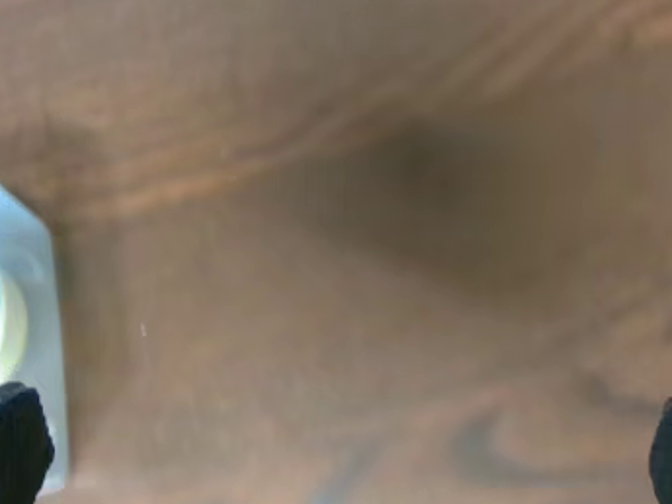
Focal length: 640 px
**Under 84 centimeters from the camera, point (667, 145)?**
Yes.

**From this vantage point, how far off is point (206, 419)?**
About 36.3 centimeters.

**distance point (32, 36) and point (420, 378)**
About 37.7 centimeters.

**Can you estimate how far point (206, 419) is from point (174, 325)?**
About 5.9 centimeters.

